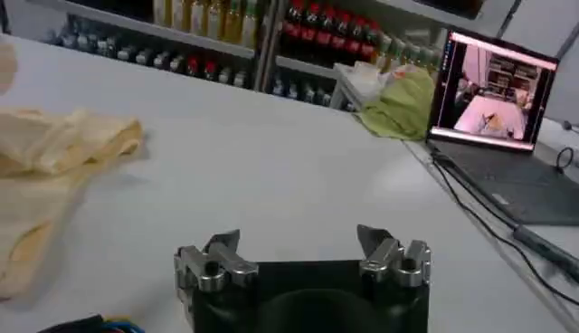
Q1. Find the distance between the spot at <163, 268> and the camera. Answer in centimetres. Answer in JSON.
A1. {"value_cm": 23.9}

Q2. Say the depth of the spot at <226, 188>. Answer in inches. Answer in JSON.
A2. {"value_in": 13.7}

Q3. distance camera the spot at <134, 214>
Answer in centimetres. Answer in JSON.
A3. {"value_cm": 27.8}

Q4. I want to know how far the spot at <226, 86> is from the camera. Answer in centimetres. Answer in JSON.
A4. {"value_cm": 63.6}

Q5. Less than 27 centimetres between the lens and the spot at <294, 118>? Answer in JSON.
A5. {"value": false}

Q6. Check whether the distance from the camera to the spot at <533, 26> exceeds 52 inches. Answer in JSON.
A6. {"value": true}

